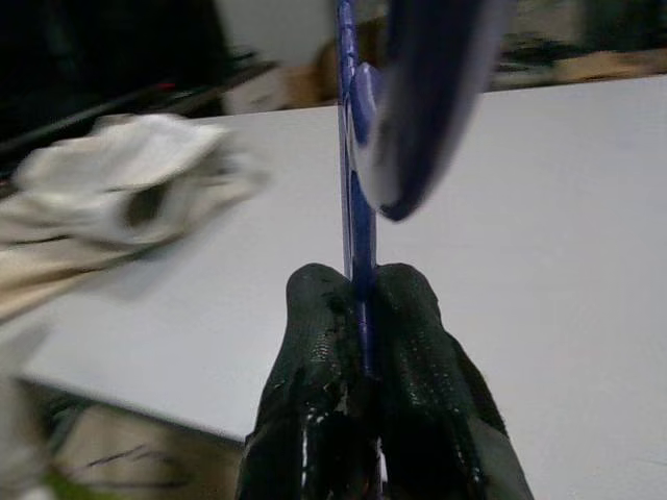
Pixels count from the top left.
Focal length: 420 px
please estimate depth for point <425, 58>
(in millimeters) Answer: About 73 mm.
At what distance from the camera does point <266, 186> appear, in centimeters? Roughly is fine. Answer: It's roughly 55 cm from the lens.
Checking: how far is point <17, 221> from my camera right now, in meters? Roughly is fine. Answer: Close to 0.49 m.
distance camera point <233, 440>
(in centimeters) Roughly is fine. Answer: Estimated at 25 cm.
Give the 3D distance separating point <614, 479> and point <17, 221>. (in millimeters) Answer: That's roughly 588 mm.
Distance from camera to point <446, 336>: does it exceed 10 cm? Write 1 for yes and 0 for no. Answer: 0
